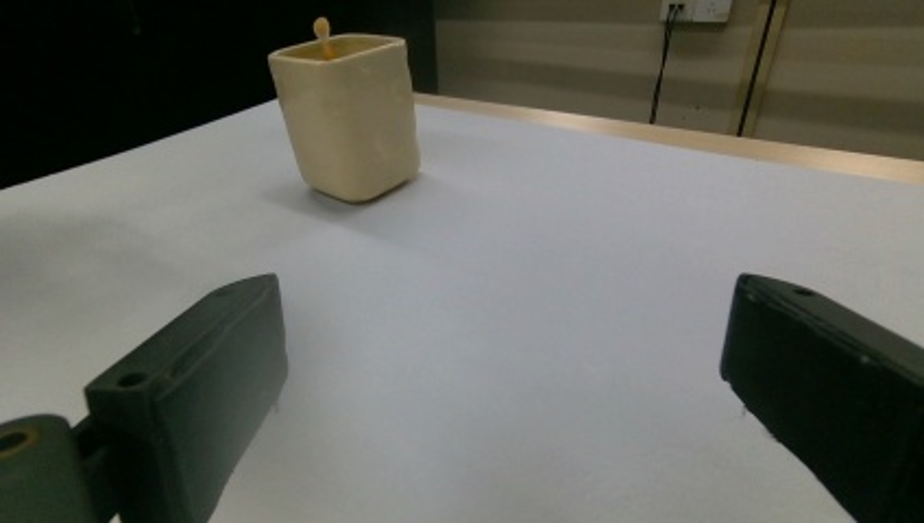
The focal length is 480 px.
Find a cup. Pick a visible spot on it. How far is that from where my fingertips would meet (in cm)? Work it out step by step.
Where the fingertips would meet: at (498, 287), depth ≈ 11.2 cm
Cup: at (345, 94), depth ≈ 32.2 cm
Forward = object depth - fingertip depth = 32.2 - 11.2 = 21.0 cm
Right of the fingertips ≈ -8.8 cm
Down from the fingertips ≈ -11.9 cm
Straight-line distance = √(forward² + right² + down²) = √(21.0² + (-8.8)² + (-11.9)²) = 25.7 cm
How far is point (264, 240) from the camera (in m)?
0.342
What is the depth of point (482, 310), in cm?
26.0
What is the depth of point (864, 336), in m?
0.061
